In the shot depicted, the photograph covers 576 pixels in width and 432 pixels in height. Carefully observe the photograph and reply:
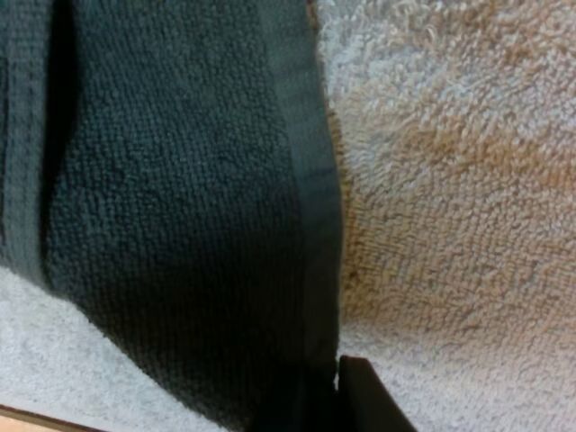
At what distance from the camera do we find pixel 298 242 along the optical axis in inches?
5.50

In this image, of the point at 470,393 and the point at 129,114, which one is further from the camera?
the point at 470,393

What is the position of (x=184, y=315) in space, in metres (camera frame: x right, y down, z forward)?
(-0.028, 0.024, 0.142)

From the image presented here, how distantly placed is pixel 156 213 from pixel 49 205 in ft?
0.08

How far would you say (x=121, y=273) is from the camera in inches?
5.46

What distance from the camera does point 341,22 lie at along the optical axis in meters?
0.14

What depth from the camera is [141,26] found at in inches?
4.99

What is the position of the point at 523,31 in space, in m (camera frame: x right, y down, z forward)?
(0.057, -0.048, 0.138)

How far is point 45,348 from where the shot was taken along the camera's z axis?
0.620 ft

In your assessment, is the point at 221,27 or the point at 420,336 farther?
the point at 420,336

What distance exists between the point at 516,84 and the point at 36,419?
0.20 m

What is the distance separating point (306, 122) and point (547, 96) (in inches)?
2.56

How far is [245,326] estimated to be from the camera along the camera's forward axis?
0.14m

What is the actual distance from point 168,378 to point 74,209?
50mm

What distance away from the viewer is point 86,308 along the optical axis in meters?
0.14

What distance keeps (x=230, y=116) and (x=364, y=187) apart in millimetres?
47

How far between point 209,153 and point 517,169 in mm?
84

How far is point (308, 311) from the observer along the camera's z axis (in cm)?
14.3

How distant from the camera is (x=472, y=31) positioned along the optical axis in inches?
5.48

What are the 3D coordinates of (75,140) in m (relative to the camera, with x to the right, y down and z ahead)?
(-0.053, -0.020, 0.133)
